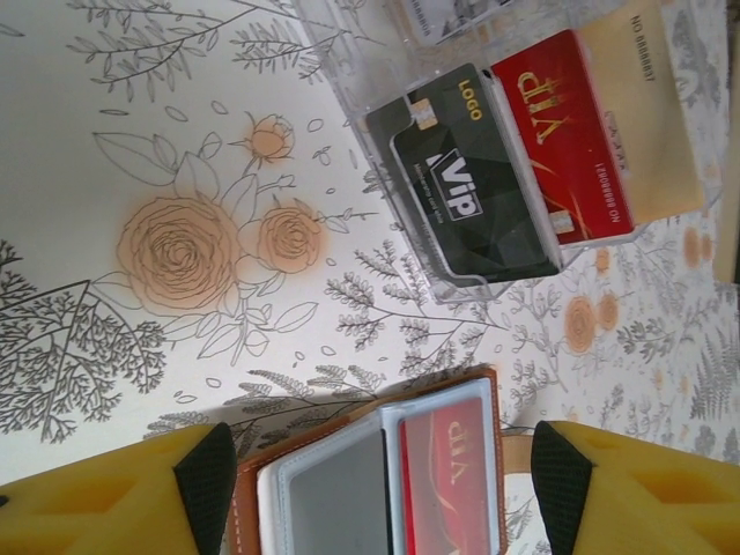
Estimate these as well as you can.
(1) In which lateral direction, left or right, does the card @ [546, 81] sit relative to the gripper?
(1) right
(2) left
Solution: 1
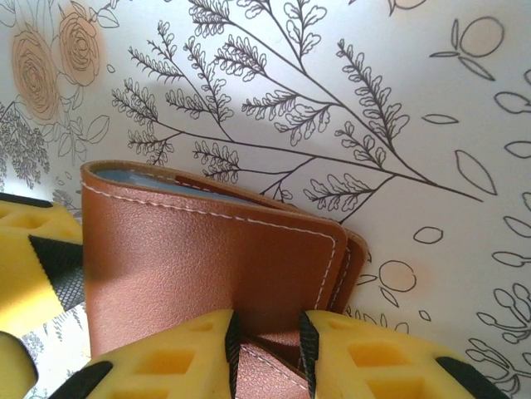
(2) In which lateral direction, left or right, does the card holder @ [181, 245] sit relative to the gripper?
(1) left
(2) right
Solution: 1
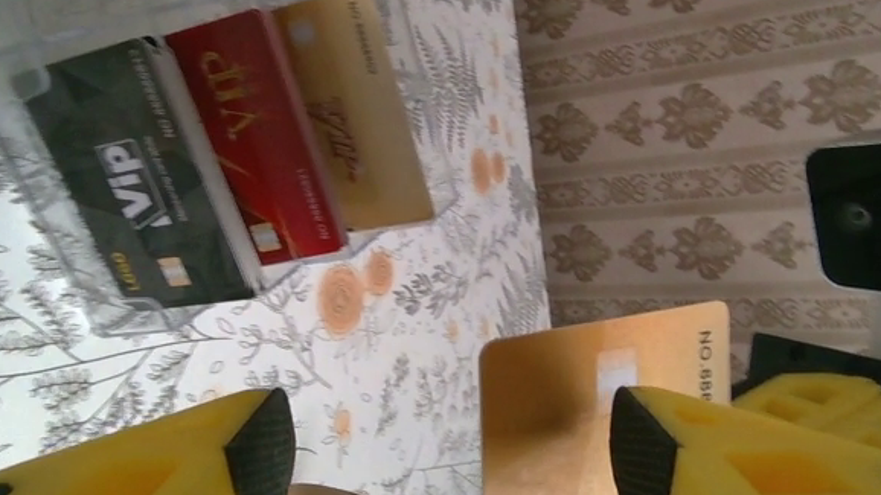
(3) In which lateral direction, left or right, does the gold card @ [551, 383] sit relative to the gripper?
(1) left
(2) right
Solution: 2
